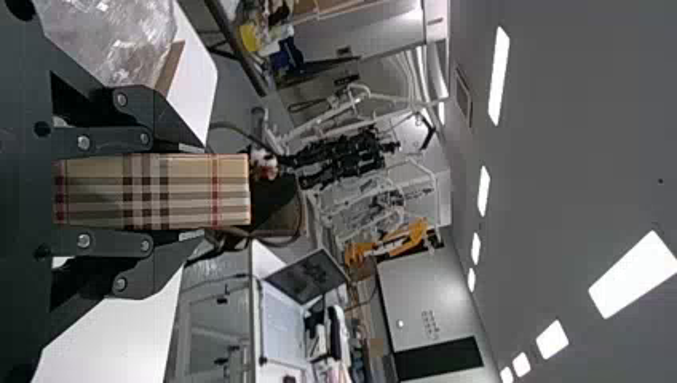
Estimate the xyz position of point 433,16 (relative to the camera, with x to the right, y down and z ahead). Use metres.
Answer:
(1.101, -2.135, 4.244)

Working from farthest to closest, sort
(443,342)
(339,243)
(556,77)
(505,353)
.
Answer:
1. (443,342)
2. (505,353)
3. (339,243)
4. (556,77)

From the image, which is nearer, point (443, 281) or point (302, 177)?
point (302, 177)

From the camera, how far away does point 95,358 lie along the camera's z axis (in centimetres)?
40.8

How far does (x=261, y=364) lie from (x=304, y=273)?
0.321 metres

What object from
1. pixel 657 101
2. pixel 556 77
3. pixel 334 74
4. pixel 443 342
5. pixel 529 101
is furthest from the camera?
pixel 443 342

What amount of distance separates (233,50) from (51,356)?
1308 mm

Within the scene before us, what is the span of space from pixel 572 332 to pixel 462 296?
5.629 meters

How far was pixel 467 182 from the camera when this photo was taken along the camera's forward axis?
6.657 m

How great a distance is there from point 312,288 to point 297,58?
4491mm

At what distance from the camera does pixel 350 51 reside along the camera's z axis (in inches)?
206.53

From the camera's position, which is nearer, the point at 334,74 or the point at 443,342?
the point at 334,74

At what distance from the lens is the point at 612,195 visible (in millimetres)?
2494

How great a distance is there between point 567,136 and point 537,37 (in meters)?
0.889

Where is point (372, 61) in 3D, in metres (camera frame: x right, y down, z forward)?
(0.407, -1.816, 4.886)

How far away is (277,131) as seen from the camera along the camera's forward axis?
4.190 m

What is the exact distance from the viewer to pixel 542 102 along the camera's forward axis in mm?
3164

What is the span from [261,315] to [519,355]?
651.8 centimetres

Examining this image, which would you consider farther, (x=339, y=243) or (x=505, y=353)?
(x=505, y=353)

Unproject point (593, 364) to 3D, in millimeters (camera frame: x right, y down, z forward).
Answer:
(2480, 1743, 3422)

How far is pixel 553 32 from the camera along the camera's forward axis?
8.874ft

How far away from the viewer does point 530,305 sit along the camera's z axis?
4871mm

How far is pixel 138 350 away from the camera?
0.466 metres
